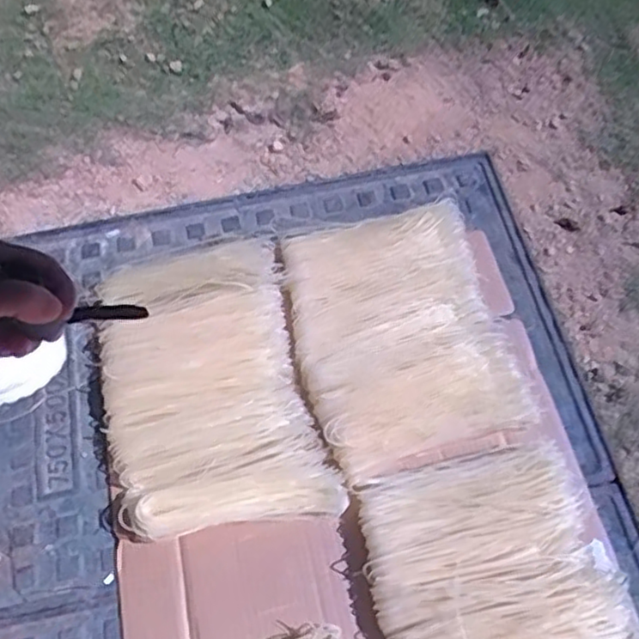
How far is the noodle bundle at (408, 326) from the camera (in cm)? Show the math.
Endpoints: (367, 221), (437, 462)
Physical size ~ 30.1 cm
Size in the image = sqrt((437 - 367)**2 + (462 - 221)**2) = 251 px
Focal length ~ 670 px
Distance from the camera = focal length * physical size / size in the image = 670 * 30.1 / 251 = 80.3 cm
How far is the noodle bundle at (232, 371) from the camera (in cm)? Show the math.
Endpoints: (208, 247), (245, 522)
Physical size ~ 32.1 cm
Size in the image = sqrt((245 - 208)**2 + (522 - 247)**2) = 277 px
Distance from the camera = focal length * physical size / size in the image = 670 * 32.1 / 277 = 77.6 cm
